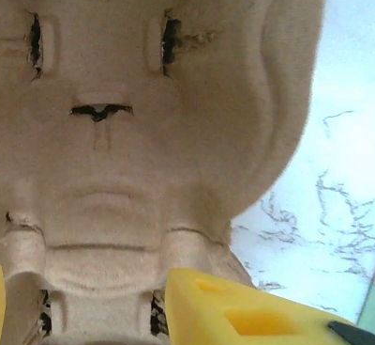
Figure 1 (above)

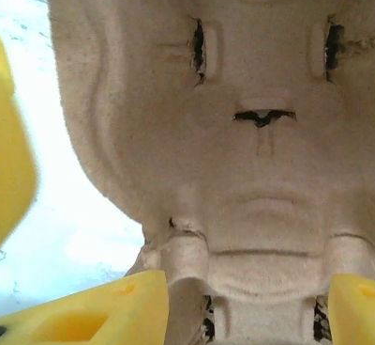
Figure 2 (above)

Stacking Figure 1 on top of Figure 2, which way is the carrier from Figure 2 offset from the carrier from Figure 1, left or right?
right

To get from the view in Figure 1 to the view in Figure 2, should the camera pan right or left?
left

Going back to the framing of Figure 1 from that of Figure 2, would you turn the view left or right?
right

